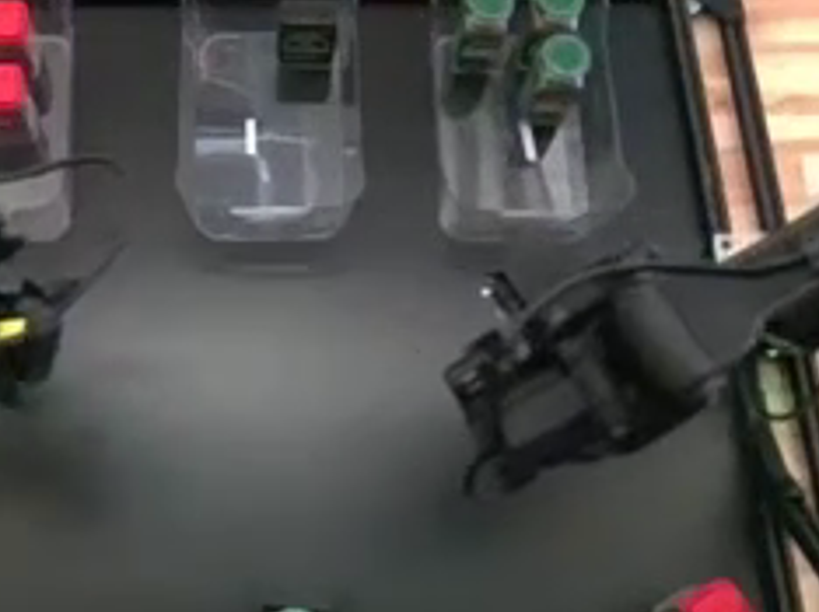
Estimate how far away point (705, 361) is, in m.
0.616
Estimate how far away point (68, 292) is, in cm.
84.9
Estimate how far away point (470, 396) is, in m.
0.784
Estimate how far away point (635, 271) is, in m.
0.797
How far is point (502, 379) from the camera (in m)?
0.787
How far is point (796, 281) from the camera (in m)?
0.626
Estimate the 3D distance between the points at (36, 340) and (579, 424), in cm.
35.5
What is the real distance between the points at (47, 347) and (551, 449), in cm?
33.7
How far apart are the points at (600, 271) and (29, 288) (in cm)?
41.8
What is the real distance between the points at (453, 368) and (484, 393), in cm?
2.7
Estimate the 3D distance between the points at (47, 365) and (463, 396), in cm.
29.3
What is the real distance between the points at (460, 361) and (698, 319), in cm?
20.7
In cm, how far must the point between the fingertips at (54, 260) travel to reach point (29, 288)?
8.6
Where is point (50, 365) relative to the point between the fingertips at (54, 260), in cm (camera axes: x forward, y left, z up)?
-10.4, -1.6, -6.2
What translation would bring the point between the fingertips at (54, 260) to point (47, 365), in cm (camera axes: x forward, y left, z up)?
-10.7, -1.4, -6.2
